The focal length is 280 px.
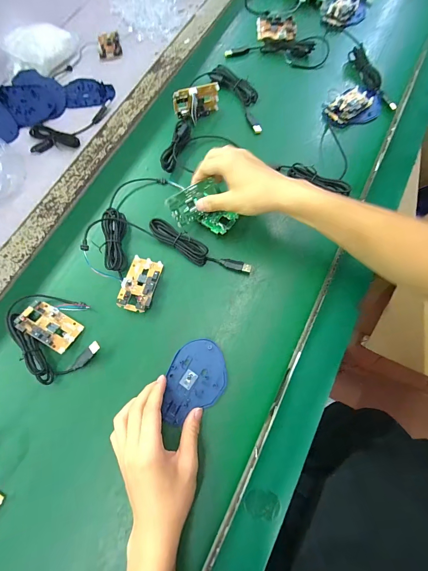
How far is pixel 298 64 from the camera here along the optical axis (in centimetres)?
55.4

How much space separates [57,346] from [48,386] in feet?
0.17

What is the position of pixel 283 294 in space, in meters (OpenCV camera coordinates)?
(0.100, 0.013, 0.407)

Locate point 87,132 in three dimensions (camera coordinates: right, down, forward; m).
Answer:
(-0.224, -0.272, 0.502)

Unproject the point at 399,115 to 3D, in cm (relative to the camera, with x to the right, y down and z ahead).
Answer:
(33.6, -30.9, 51.2)

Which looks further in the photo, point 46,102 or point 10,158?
point 46,102

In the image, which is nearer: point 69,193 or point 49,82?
point 69,193

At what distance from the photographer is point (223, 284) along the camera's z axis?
0.42 metres

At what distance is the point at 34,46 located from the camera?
53.4 centimetres

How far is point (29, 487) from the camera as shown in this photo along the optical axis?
340 mm

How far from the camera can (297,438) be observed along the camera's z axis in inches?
13.36

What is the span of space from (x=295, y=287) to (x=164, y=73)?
1.600 ft

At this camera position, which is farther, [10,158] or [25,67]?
[25,67]

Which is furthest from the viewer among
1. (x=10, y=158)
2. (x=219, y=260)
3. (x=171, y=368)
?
(x=10, y=158)

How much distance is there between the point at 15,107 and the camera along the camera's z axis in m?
0.52

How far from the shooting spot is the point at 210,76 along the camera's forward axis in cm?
53.1

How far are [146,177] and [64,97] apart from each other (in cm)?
25.1

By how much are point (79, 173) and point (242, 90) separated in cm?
32.9

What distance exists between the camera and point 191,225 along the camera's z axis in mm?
424

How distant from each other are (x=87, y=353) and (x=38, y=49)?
0.58 meters

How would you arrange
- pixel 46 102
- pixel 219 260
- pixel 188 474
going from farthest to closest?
pixel 46 102, pixel 219 260, pixel 188 474

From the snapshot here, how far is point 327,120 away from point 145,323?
1.539 ft

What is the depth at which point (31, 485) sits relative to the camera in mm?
341
